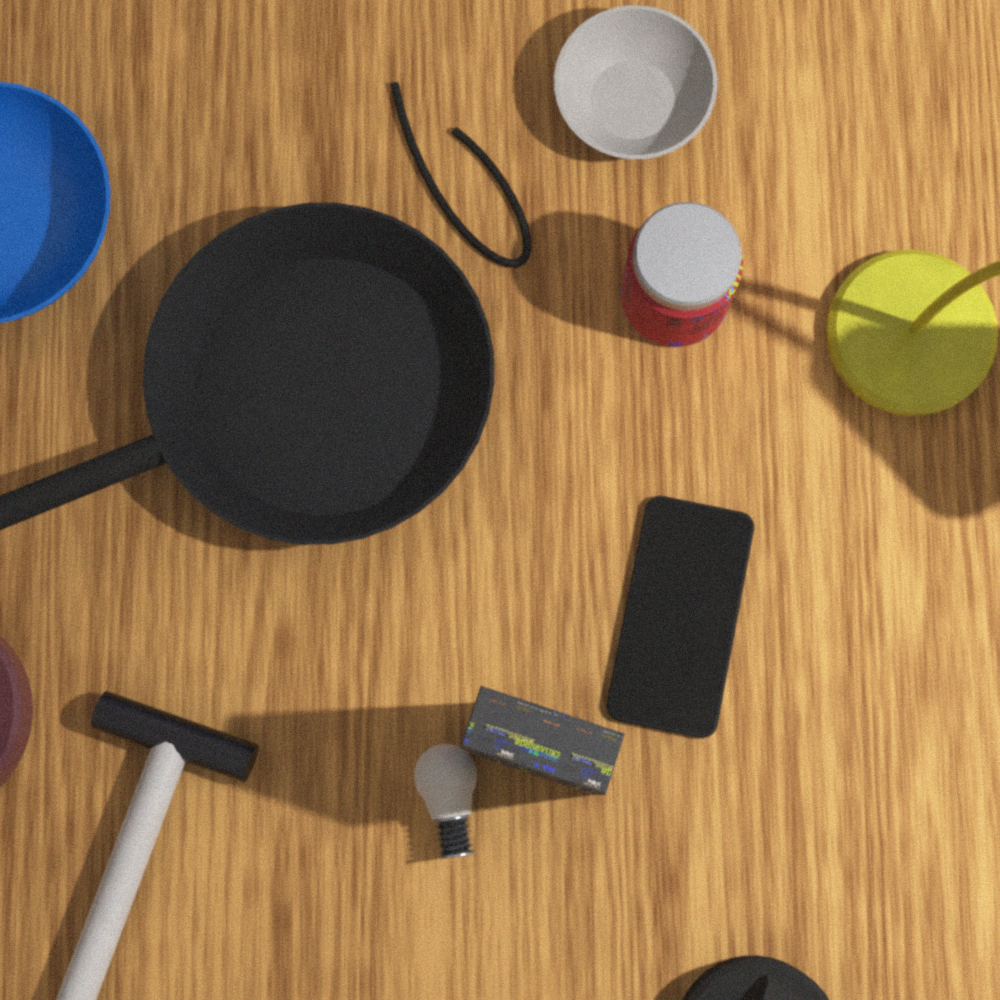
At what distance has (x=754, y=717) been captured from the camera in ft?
3.81

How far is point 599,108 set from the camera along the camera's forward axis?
1234 mm

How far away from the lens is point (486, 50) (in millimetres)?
1247

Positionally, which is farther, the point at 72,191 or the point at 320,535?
the point at 72,191

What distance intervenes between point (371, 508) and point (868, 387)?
35.4cm

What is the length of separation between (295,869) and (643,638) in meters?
0.28

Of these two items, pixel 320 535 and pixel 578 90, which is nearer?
pixel 320 535

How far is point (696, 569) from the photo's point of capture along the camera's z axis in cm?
117.1

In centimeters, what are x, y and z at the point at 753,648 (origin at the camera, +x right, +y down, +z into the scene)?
(17.4, 10.2, 117.0)

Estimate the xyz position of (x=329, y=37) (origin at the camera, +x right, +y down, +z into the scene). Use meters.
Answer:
(-0.125, -0.339, 1.250)

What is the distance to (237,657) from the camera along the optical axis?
1.17 meters

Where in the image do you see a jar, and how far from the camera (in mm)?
(681, 274), 1112 mm

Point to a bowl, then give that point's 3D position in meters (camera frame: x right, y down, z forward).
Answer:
[635,82], at (0.098, -0.302, 1.237)

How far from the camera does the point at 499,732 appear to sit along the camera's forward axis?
988mm

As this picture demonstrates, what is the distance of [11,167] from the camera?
1.23 meters

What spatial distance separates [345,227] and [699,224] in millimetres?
251

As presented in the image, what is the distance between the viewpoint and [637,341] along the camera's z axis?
3.963ft

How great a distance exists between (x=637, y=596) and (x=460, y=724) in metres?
0.15
